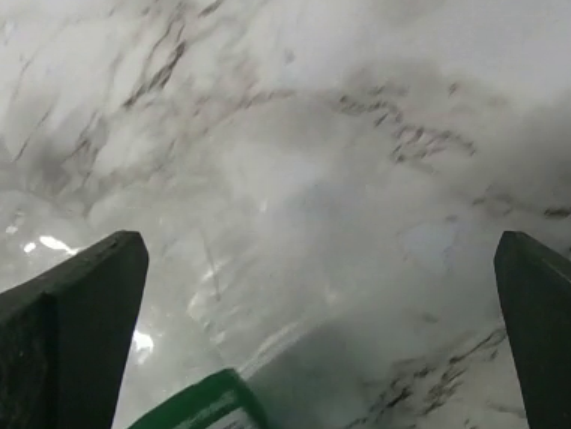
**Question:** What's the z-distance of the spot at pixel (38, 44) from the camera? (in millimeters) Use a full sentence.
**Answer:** The camera is separated from the spot at pixel (38, 44) by 232 millimeters.

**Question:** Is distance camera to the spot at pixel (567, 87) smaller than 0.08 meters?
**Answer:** no

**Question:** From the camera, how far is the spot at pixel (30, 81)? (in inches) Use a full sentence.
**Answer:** Seen from the camera, the spot at pixel (30, 81) lies at a depth of 9.2 inches.

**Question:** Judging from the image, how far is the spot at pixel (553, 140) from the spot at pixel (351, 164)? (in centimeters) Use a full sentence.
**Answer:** The vector from the spot at pixel (553, 140) to the spot at pixel (351, 164) has a length of 5.3 centimeters.

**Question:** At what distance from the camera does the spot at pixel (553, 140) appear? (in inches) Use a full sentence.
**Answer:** In this image, the depth of the spot at pixel (553, 140) is roughly 5.8 inches.

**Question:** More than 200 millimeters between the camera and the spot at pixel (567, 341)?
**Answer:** no

